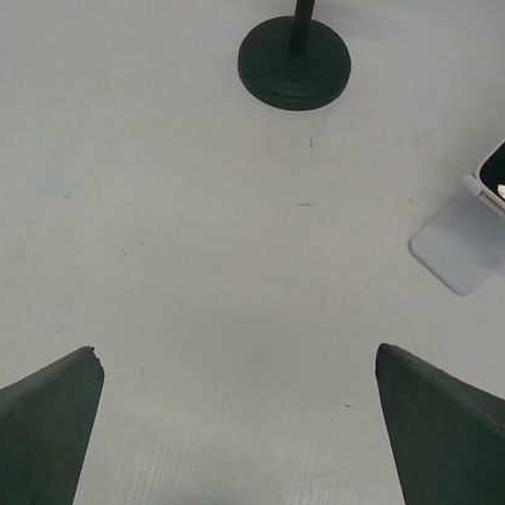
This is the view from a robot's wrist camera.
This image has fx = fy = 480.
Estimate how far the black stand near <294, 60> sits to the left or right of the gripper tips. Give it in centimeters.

right: 5.1 cm

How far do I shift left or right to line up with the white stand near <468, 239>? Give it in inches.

right: 7.6 in

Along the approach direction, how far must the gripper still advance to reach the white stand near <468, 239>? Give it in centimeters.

21.7 cm

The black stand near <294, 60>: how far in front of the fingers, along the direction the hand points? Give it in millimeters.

387 mm

